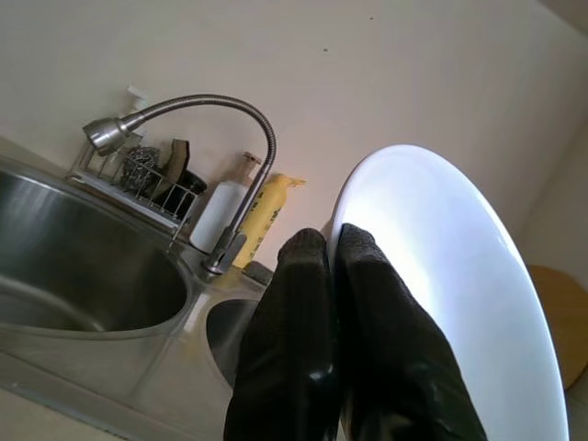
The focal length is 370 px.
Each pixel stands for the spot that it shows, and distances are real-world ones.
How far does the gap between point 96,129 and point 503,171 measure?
2.667 ft

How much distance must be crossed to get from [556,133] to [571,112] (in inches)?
2.32

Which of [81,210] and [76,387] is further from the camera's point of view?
[81,210]

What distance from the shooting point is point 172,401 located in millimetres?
254

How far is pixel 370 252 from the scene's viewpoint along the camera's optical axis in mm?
80

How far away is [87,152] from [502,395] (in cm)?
65.8

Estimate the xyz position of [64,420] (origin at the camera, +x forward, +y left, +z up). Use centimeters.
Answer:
(19.3, 11.9, -10.6)

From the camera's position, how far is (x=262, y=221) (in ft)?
2.134

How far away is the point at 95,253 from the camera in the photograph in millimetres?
562

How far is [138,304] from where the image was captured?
1.757ft

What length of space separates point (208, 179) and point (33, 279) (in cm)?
30.7

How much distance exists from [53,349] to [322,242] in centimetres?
23.9

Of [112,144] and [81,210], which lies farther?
[81,210]

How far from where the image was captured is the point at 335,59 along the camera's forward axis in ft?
2.312

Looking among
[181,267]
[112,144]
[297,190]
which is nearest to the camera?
[112,144]

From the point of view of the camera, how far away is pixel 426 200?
6.54 inches

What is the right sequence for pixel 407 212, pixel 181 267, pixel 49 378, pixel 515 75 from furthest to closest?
pixel 515 75
pixel 181 267
pixel 49 378
pixel 407 212

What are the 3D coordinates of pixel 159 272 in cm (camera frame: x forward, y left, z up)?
(54.0, 19.5, -8.2)

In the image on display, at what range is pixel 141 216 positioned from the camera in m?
0.611

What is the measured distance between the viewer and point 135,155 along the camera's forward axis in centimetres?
59.7

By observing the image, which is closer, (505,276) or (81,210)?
(505,276)

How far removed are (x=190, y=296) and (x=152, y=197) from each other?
0.740ft

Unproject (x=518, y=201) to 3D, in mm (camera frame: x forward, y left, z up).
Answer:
(845, -513, 32)
